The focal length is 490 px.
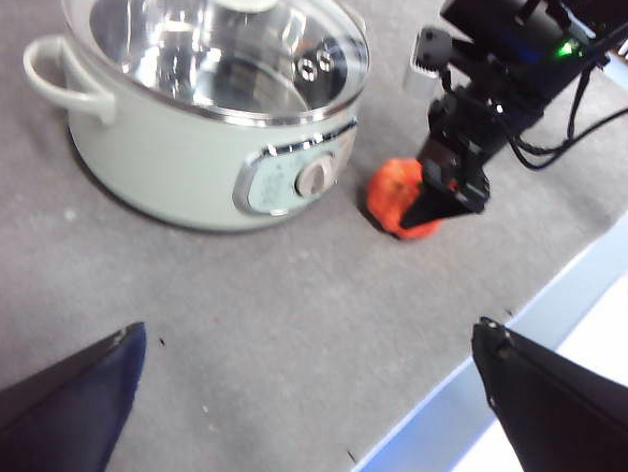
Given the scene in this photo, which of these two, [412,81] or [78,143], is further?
[78,143]

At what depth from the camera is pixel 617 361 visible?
45.4 cm

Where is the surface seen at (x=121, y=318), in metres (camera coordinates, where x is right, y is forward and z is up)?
(-0.144, 0.367, -0.062)

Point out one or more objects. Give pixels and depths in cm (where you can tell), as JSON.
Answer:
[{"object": "pumpkin", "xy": [395, 194], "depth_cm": 46.3}, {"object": "glass lid", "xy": [228, 43]}, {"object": "sage-green pot", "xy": [163, 161], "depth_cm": 35.4}]

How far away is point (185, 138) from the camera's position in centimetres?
33.5

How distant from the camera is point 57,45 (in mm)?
347

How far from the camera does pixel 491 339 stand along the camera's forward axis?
0.406ft

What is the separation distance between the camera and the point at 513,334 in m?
0.119

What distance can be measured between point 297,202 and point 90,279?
17.4cm

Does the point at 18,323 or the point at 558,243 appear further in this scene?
the point at 558,243

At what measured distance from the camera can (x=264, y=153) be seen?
348 mm

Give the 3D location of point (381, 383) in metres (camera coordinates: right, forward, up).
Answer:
(0.054, 0.392, -0.118)

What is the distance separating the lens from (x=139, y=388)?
34.0cm

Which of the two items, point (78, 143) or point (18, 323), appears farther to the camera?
point (78, 143)

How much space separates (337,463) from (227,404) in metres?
0.089

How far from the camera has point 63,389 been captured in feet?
0.308

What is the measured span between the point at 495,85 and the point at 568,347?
0.255 metres

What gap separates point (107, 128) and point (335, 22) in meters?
0.234
